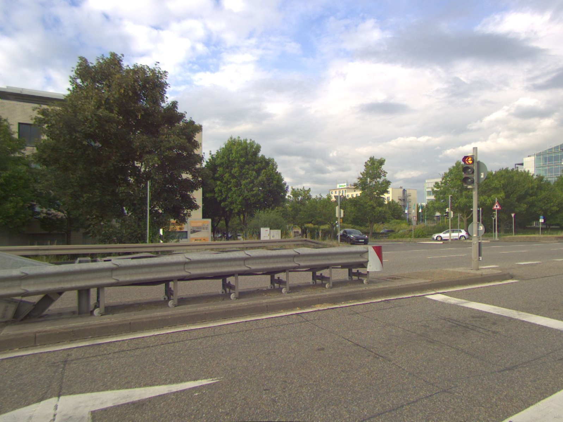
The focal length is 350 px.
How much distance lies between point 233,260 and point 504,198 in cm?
5802

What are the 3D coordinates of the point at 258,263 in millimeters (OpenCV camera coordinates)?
(-390, 846, 5730)

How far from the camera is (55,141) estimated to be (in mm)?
15163

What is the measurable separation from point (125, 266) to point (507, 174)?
205ft

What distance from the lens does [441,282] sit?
768cm

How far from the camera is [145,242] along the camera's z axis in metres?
13.9

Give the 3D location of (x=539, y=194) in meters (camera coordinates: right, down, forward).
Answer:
(37.59, -2.36, 51.59)

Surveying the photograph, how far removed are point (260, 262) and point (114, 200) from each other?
519 inches

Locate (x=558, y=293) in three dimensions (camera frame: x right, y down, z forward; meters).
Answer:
(5.51, 1.58, 7.02)

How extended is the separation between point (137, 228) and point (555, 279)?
15299 millimetres

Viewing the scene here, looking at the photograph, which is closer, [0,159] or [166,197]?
[166,197]

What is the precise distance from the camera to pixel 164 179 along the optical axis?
1824cm

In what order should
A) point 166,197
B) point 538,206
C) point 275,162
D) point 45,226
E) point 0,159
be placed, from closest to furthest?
point 166,197 → point 0,159 → point 45,226 → point 275,162 → point 538,206

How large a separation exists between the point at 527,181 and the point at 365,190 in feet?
75.5

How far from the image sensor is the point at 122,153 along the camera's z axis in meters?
15.5

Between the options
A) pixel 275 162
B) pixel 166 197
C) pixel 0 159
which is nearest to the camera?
pixel 166 197

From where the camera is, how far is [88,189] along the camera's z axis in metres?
17.2

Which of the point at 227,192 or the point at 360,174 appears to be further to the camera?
the point at 360,174

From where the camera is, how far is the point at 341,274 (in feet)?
30.6

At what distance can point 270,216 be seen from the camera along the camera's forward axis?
3565cm

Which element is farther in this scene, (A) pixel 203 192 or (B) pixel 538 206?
(B) pixel 538 206

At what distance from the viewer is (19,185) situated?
833 inches

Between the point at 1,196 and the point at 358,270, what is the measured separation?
25.2m
